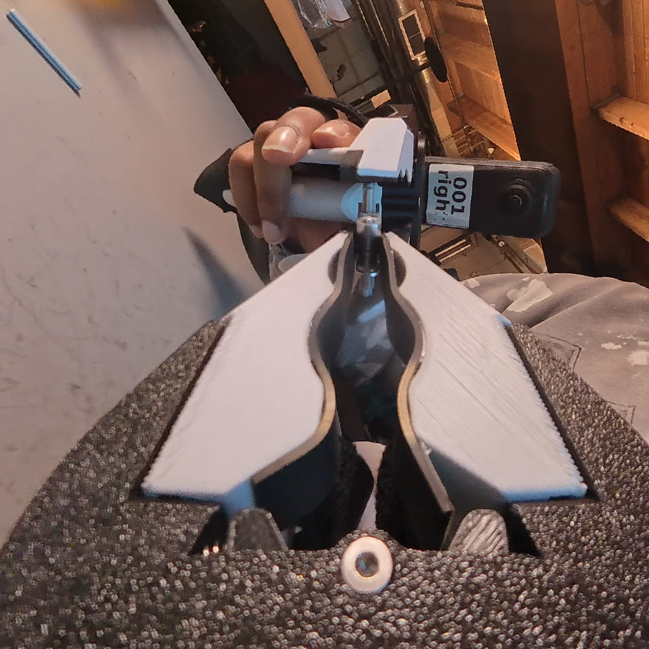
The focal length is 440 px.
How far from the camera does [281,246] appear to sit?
0.924 feet

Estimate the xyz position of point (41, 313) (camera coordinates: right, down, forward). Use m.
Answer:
(-0.090, -0.005, 0.156)

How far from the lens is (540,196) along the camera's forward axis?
239 mm

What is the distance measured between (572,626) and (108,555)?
0.183ft

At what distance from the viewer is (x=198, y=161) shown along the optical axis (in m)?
0.367

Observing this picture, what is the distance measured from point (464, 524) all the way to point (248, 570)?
28 mm

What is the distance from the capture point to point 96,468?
7.4 centimetres

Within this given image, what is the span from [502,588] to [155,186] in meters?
0.277

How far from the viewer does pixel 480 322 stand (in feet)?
0.306

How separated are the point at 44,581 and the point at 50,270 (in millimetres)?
133

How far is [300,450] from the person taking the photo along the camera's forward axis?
0.236 ft

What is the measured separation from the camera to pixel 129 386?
17.8 centimetres

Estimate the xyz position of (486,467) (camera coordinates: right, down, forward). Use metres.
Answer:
(0.025, 0.021, 0.067)

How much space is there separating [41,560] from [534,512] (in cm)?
6.4

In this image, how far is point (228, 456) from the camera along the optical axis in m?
0.073

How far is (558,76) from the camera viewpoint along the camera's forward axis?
356.6 cm

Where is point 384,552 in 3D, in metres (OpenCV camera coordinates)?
(0.008, 0.028, 0.057)
